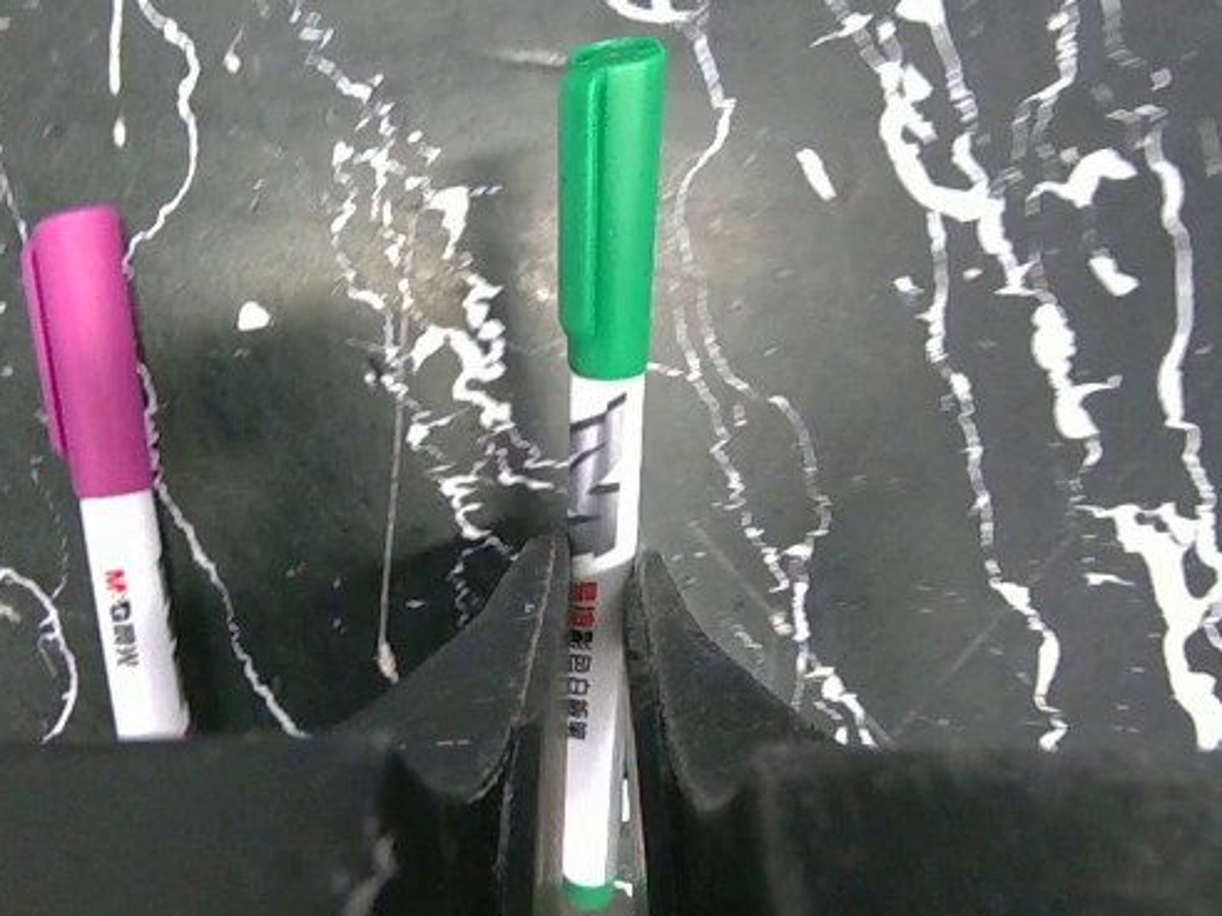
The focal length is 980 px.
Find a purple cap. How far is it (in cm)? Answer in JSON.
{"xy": [75, 287], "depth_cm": 14.0}
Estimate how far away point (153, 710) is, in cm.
14.7
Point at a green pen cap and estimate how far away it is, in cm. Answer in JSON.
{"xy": [613, 88], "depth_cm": 11.0}
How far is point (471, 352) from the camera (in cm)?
16.5
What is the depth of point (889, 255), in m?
0.18
